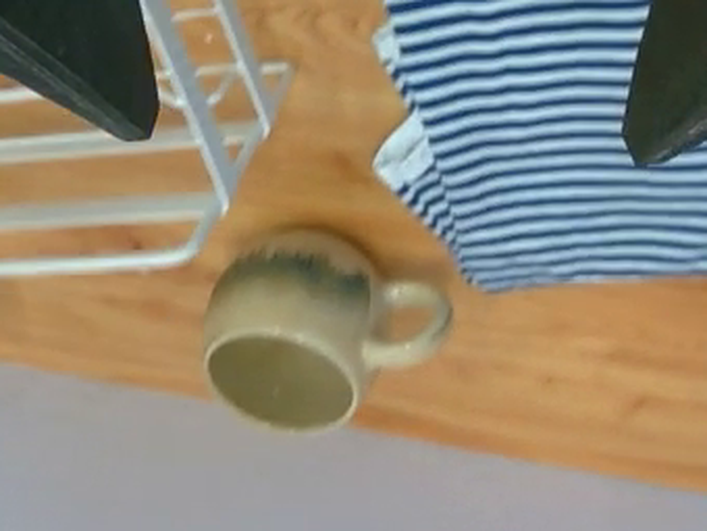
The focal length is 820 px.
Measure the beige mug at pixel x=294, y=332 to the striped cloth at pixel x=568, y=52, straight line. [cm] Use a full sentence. The Euclidean distance from the beige mug at pixel x=294, y=332 to the striped cloth at pixel x=568, y=52 measures 18.3 centimeters.
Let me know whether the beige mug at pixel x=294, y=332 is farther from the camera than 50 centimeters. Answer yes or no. No.
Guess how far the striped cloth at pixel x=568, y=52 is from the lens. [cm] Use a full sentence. From the lens, the striped cloth at pixel x=568, y=52 is about 35.0 centimeters away.
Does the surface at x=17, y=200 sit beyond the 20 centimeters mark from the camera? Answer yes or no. Yes.
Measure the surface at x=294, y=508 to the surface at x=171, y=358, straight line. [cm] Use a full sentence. The surface at x=294, y=508 and the surface at x=171, y=358 are 13.5 centimeters apart.
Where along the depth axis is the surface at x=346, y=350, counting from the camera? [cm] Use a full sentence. From the look of it, the surface at x=346, y=350 is 40.6 centimeters from the camera.
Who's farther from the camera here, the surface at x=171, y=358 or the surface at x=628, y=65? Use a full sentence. In this photo, of the surface at x=171, y=358 and the surface at x=628, y=65, the more distant one is the surface at x=171, y=358.
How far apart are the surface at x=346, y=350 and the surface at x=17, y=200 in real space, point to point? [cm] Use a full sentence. A string stretched from the surface at x=346, y=350 to the surface at x=17, y=200 would measure 23.9 centimeters.
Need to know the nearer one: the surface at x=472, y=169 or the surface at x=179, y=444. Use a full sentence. In this photo, of the surface at x=472, y=169 and the surface at x=179, y=444, the one closer to the camera is the surface at x=472, y=169.
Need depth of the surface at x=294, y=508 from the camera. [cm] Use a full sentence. The surface at x=294, y=508 sits 56.0 centimeters from the camera.
